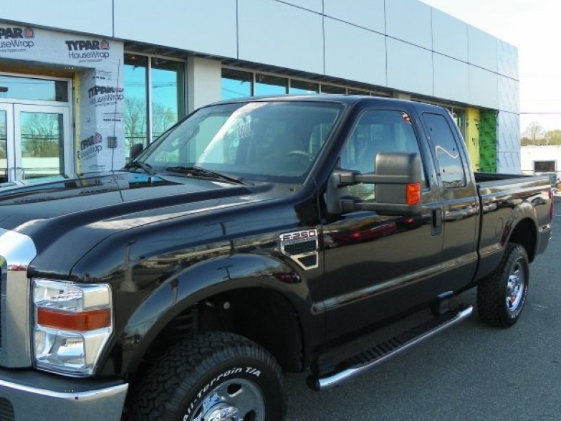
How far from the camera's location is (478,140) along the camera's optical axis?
2225 cm

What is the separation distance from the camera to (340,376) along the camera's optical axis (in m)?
2.97

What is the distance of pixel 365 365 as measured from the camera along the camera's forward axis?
3.13 metres

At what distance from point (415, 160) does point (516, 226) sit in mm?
3214

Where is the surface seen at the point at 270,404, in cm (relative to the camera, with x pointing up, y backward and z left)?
(-96, -262, 5)

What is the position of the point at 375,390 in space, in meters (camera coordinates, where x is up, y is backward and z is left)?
(-1.29, -3.79, -0.69)

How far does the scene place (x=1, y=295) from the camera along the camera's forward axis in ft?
6.89

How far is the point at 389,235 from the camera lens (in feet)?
10.9

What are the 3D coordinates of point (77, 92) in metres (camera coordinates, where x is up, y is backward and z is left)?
(2.16, -9.60, 3.72)

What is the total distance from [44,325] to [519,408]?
10.0 feet

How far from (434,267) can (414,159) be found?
148cm

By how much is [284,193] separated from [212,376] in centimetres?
104

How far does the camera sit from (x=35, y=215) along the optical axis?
230 cm

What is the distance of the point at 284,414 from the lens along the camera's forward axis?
2.69m

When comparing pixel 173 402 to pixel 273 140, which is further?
pixel 273 140

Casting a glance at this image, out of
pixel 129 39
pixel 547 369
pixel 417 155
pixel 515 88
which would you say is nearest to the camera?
pixel 417 155

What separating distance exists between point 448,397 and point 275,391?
1655 millimetres

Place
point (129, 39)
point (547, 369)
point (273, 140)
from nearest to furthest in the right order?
1. point (273, 140)
2. point (547, 369)
3. point (129, 39)

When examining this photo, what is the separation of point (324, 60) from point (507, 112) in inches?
518

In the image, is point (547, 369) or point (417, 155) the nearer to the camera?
point (417, 155)

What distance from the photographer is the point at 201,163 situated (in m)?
3.48

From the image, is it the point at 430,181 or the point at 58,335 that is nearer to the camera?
the point at 58,335

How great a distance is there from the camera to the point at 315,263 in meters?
2.83
